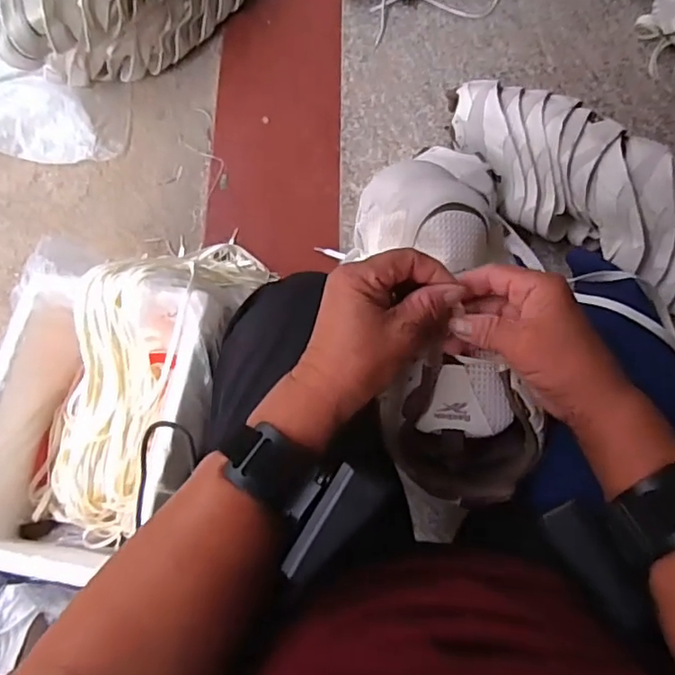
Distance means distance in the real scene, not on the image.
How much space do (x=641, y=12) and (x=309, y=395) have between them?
1110 millimetres

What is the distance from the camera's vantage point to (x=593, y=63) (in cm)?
100.5

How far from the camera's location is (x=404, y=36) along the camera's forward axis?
101.5 cm

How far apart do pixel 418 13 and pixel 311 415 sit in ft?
3.16

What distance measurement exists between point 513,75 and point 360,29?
0.29m

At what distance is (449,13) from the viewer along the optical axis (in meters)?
1.03

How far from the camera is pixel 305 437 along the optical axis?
1.094ft

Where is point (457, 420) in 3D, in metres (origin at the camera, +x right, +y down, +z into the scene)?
(0.084, 0.056, 0.405)

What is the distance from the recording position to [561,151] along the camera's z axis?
0.80 meters

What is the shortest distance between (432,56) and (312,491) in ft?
2.99

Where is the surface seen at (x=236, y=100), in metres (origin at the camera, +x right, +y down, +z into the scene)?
(-0.171, -0.410, 0.983)

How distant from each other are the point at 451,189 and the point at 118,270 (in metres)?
0.48

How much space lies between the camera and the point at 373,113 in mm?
974

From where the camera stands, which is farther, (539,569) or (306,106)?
(306,106)

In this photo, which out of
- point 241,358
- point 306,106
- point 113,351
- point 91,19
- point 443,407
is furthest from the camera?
point 306,106

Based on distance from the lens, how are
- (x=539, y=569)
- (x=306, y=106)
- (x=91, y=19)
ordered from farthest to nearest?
1. (x=306, y=106)
2. (x=91, y=19)
3. (x=539, y=569)

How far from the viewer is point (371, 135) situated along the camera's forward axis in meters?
0.96

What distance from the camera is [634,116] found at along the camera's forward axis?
0.97m

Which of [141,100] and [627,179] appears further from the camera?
[141,100]

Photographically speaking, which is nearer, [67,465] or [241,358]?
[241,358]

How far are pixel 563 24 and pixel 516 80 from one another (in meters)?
0.16

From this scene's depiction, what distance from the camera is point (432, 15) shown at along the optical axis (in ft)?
3.38

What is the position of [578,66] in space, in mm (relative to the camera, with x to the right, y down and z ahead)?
(440, -493, 1004)
